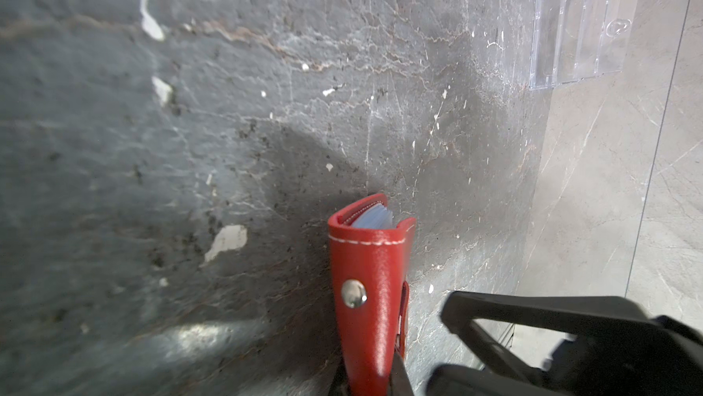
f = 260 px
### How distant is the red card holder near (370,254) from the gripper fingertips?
5.2 centimetres

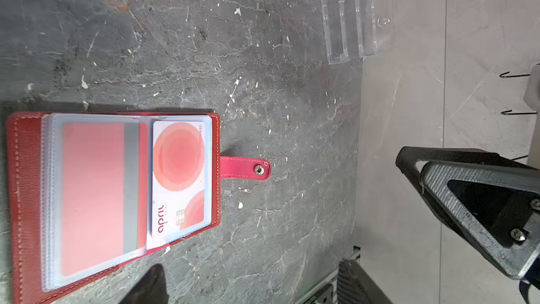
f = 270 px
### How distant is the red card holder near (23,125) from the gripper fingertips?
14.5 centimetres

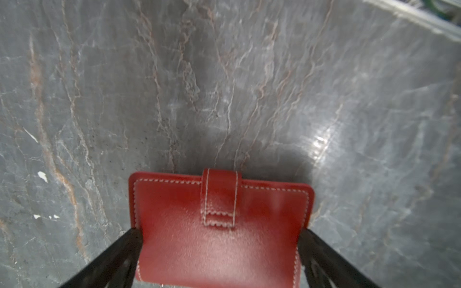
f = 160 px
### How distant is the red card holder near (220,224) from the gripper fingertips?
0.9 centimetres

